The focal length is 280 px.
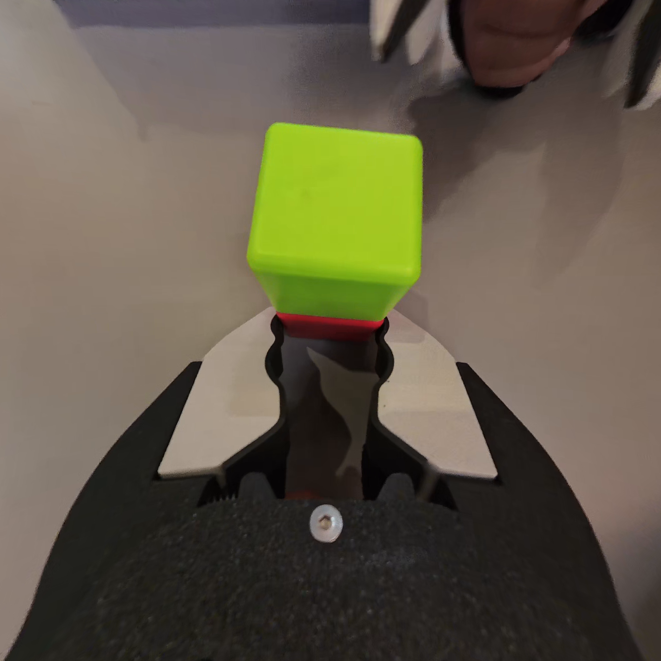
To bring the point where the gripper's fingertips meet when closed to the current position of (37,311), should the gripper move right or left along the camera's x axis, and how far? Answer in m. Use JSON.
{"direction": "left", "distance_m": 0.150}

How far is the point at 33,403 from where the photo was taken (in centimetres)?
13.4

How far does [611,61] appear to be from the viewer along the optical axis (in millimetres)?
187

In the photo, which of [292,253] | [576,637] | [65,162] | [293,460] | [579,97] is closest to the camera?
[576,637]

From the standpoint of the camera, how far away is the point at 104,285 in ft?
0.484

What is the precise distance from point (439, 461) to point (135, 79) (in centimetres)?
26.6

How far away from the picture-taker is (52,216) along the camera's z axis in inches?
6.09

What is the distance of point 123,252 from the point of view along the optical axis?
15.2 cm

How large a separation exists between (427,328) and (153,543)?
13.5cm

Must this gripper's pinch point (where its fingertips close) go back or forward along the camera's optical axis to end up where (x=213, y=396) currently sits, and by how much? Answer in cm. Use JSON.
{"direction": "back", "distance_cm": 6.4}

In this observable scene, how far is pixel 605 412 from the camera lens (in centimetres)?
14.1

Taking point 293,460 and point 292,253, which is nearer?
point 292,253

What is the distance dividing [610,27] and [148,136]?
315 mm

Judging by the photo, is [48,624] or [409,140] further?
[409,140]

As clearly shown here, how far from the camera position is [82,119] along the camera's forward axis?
0.553ft

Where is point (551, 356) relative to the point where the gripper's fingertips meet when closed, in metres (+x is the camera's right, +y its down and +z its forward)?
(0.117, 0.023, 0.003)

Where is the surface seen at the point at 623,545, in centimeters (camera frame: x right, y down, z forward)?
(13.5, 9.9, 12.8)

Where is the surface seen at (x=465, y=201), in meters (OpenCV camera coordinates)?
(0.080, -0.077, 0.164)

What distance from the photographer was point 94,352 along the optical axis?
14.0cm

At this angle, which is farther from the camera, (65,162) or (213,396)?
(65,162)

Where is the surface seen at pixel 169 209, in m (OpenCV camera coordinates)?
(-0.092, -0.069, 0.158)

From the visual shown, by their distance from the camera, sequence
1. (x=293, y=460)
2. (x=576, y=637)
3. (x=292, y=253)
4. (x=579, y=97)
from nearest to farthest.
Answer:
1. (x=576, y=637)
2. (x=292, y=253)
3. (x=293, y=460)
4. (x=579, y=97)

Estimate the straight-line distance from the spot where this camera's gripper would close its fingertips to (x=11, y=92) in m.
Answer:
0.240

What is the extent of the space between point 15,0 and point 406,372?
34.7cm

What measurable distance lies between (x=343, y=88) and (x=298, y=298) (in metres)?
0.177

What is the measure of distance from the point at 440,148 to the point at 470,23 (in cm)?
5.2

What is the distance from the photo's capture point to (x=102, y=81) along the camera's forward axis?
0.574 ft
